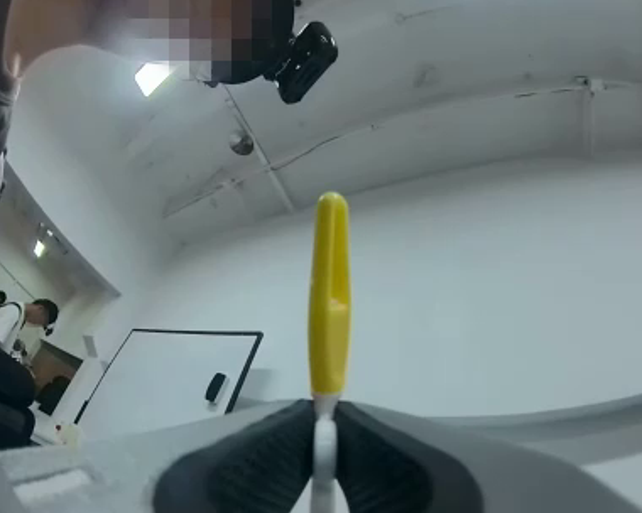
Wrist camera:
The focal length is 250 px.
How much distance separates the camera from the spot at <536, 306> in cm? Return JSON.
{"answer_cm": 77}
How much distance separates the camera from the spot at <544, 208> in cm? Return JSON.
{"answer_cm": 109}
How much distance separates the camera from the spot at <465, 167> in cm? Return JSON.
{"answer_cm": 169}
How much distance separates the camera from the spot at <318, 179> in cm? Return JSON.
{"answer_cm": 206}
How much distance separates the camera from the spot at <457, 348> in cm? Return JSON.
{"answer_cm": 81}
How much distance separates the camera from the spot at <370, 307> in cm? Return JSON.
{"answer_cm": 111}
Tell me how far into the scene the spot at <213, 265> sits, measured from the camera. Give it in cm. Return JSON.
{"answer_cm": 216}
how far between the spot at <544, 208> and the spot at <213, 265>
Give it in cm. Return JSON.
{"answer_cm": 243}
